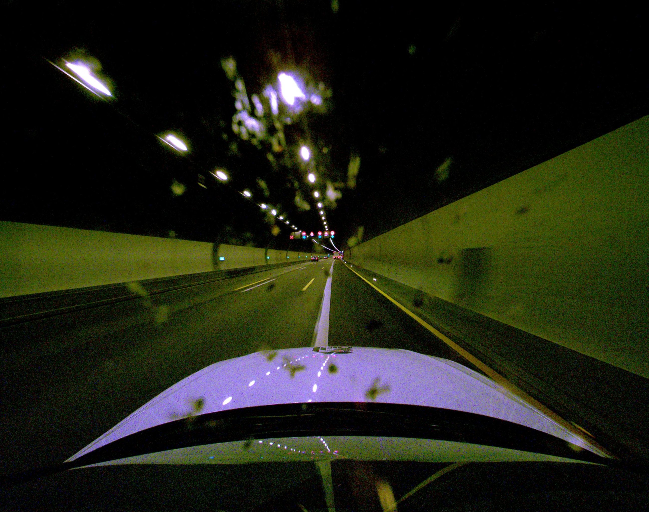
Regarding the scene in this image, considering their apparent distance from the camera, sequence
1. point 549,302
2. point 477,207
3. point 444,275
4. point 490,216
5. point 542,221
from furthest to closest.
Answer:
point 444,275 > point 477,207 > point 490,216 > point 542,221 > point 549,302

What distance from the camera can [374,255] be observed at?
22173 millimetres

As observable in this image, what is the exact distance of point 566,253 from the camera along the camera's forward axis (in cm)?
388

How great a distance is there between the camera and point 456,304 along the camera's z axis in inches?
265

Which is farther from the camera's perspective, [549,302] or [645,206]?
[549,302]

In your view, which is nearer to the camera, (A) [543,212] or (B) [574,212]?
(B) [574,212]

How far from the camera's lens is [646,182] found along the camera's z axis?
9.44 ft

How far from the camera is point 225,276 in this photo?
17.1 m

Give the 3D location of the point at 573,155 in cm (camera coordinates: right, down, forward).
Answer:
(364, -146, 361)

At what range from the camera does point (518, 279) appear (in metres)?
4.81

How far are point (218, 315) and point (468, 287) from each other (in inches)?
256

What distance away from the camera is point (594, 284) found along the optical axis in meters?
3.42

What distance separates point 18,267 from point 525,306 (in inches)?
687

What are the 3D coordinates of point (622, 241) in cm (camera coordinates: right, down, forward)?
(379, -16, 314)

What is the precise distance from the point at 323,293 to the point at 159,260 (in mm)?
15067

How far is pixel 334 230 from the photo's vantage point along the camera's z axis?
167 ft

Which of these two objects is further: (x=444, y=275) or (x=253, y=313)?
(x=444, y=275)

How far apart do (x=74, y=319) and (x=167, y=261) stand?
1472 cm

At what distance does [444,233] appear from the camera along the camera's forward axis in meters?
8.10

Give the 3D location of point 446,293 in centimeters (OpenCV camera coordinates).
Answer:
(363, 120, 751)

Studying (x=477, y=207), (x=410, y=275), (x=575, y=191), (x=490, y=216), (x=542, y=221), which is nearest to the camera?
(x=575, y=191)

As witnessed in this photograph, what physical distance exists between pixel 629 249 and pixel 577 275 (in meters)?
0.71

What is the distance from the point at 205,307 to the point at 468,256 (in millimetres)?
7609
